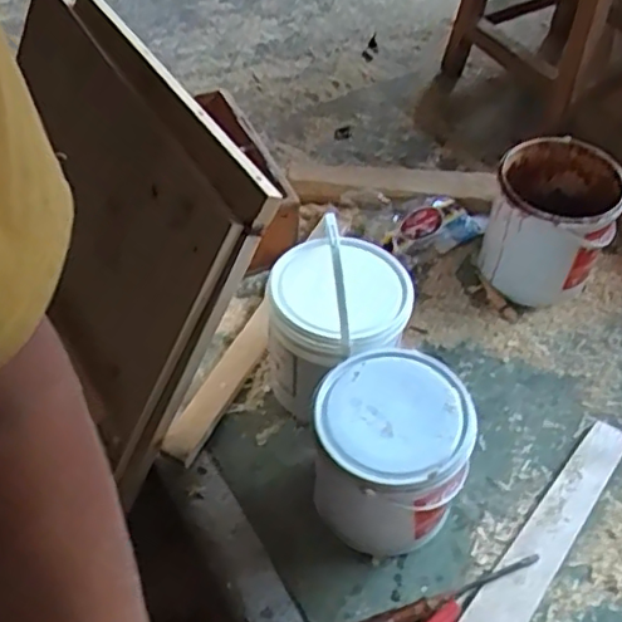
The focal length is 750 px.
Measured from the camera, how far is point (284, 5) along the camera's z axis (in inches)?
79.54

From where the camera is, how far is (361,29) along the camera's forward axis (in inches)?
73.24

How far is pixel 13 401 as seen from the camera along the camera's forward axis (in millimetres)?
301

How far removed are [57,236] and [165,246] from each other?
619mm

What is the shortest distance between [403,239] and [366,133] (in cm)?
31.9

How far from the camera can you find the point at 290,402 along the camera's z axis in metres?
1.07

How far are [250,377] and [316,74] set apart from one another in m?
0.85

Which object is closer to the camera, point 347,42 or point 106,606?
point 106,606

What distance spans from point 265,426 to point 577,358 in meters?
0.47

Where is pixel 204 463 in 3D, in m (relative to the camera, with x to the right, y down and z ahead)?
(-0.147, 0.209, 1.025)

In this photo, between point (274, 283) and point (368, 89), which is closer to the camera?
point (274, 283)

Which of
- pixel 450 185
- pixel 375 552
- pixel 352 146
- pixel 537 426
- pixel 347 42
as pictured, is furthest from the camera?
pixel 347 42

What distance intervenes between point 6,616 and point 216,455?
2.398 feet

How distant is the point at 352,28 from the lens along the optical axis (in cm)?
188.3

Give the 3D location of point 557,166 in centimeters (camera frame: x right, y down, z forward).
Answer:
(39.0, -22.9, 118.7)

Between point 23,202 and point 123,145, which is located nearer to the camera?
point 23,202

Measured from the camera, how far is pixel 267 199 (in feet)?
2.70

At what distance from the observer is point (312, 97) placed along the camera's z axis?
1.64m

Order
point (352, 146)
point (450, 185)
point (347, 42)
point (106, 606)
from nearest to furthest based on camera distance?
point (106, 606), point (450, 185), point (352, 146), point (347, 42)

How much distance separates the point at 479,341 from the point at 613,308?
0.726ft

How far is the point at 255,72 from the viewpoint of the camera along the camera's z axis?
5.573 ft

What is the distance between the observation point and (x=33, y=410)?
310mm

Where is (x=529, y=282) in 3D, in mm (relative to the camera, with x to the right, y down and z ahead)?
(342, -45, 1171)
